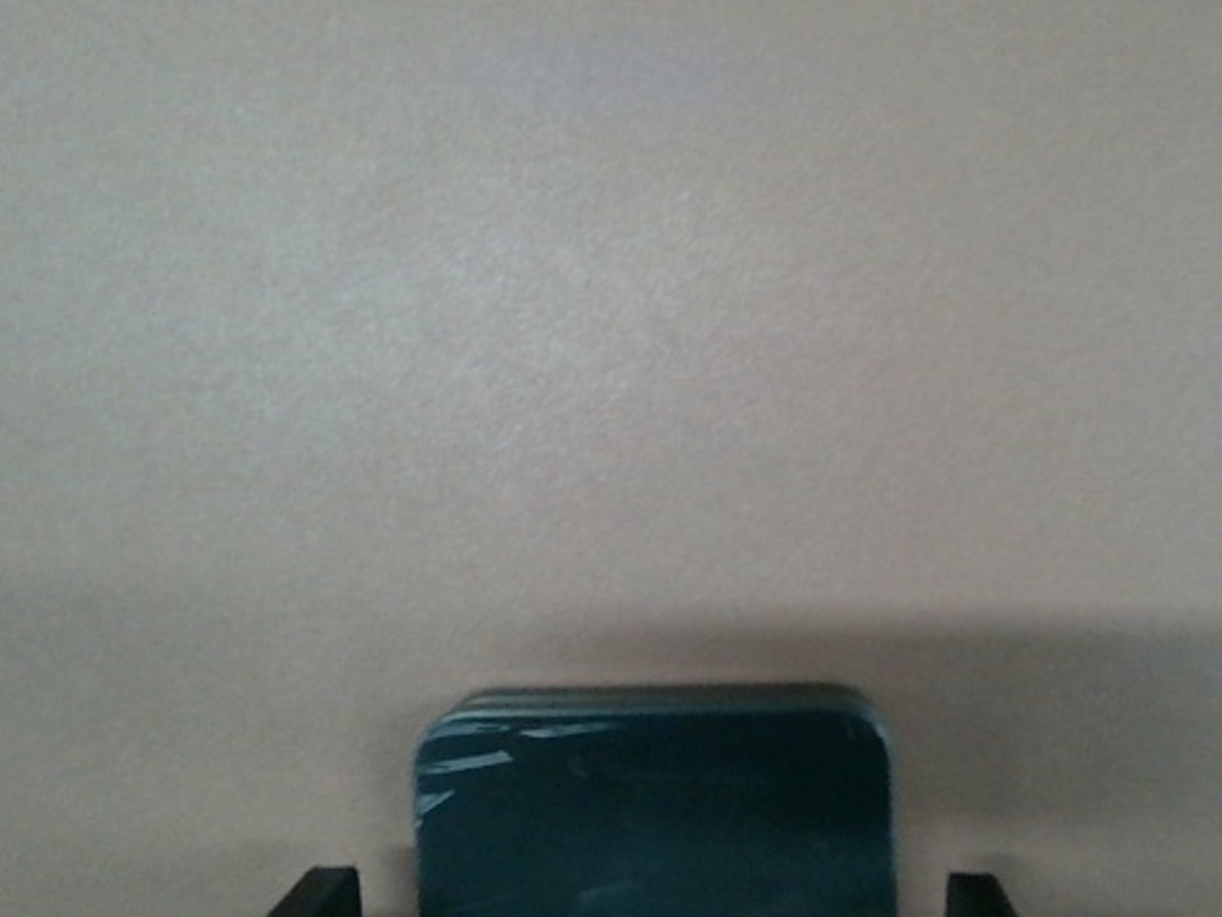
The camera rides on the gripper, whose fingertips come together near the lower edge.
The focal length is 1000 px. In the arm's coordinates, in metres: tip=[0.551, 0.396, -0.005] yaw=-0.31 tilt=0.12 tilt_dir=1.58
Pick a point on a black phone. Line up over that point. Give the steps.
Black phone: pixel (650, 892)
Where the gripper would land: (662, 897)
Offset right in the picture: about 0.000 m
Offset up in the picture: about 0.005 m
Picture right, in the arm's axes = (cos(yaw), sin(yaw)) = (cos(-0.31), sin(-0.31)) = (0.952, -0.305)
Picture up, in the arm's axes = (-sin(yaw), cos(yaw)) = (0.305, 0.952)
Move = offset right * picture right + offset up * picture up = 0.000 * (0.952, -0.305) + 0.005 * (0.305, 0.952) = (0.002, 0.005) m
Target = tip + move = (0.551, 0.396) + (0.002, 0.005) = (0.553, 0.401) m
Length of the move = sqrt(0.002^2 + 0.005^2) = 0.005 m
Already lined up (within 0.02 m)? 0.005 < 0.02, so yes
